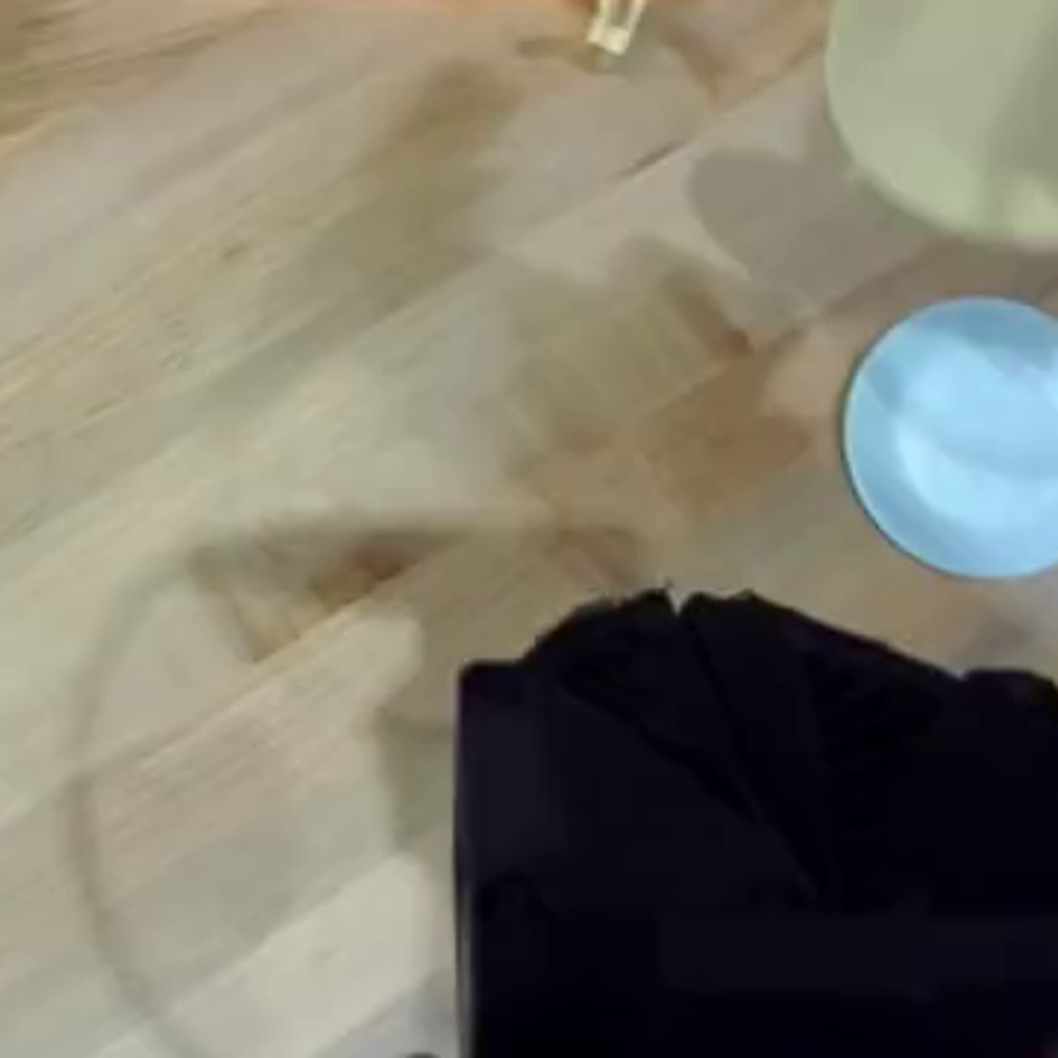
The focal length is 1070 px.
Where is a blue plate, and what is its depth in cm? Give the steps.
Position in the image: (985, 430)
Edge pixels: (985, 298), (985, 577)
Apparent size = 577 - 298 = 279 px
Actual size ~ 11.3 cm
Distance = focal length * actual size / apparent size = 1070 * 11.3 / 279 = 43.3 cm
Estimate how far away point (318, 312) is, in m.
0.43
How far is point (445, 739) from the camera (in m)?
0.42
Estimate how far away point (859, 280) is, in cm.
44.1
